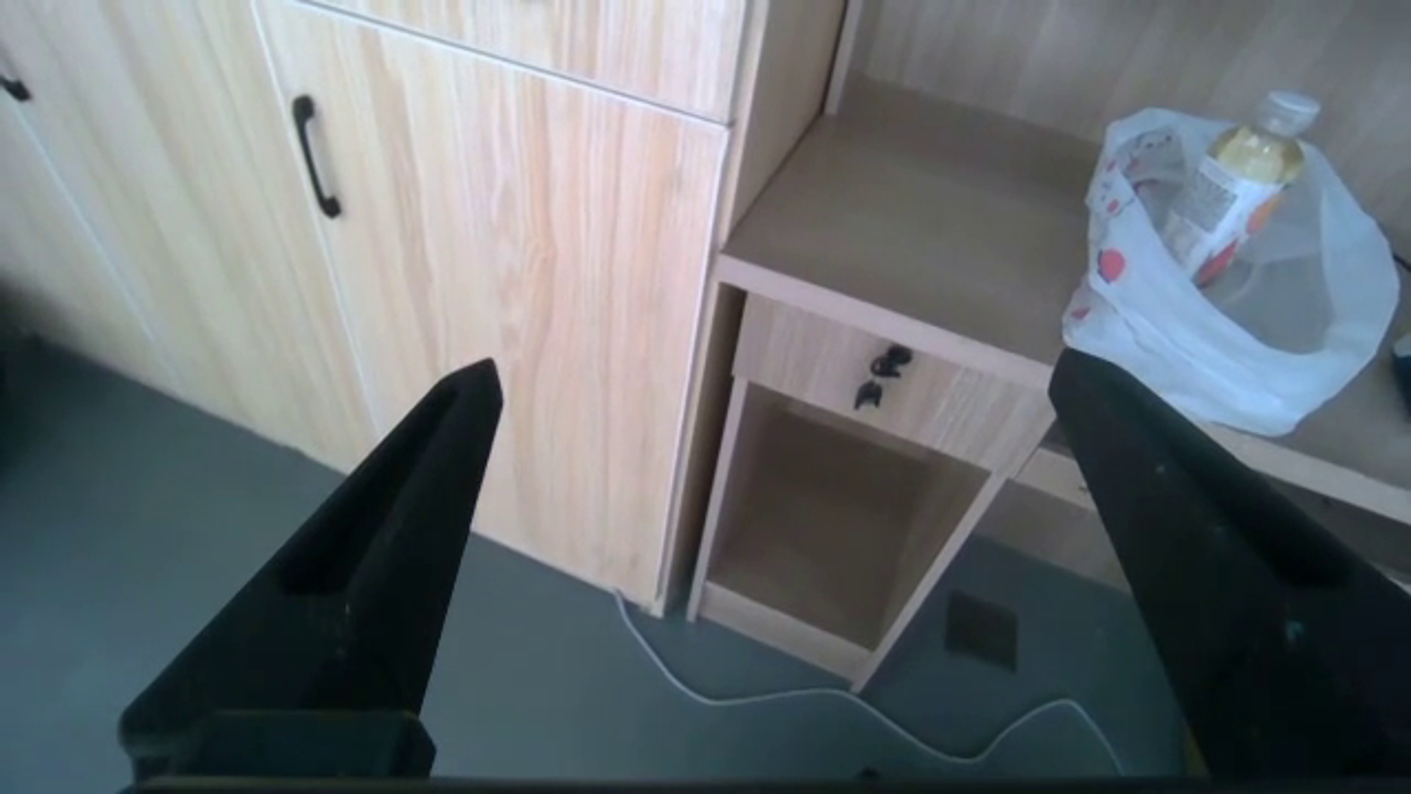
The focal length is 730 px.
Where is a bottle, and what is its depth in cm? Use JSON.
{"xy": [1251, 164], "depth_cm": 56.0}
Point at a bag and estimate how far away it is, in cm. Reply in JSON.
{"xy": [1246, 349], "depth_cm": 48.6}
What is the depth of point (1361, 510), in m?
0.578
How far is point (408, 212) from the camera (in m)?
0.685
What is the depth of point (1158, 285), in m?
0.508
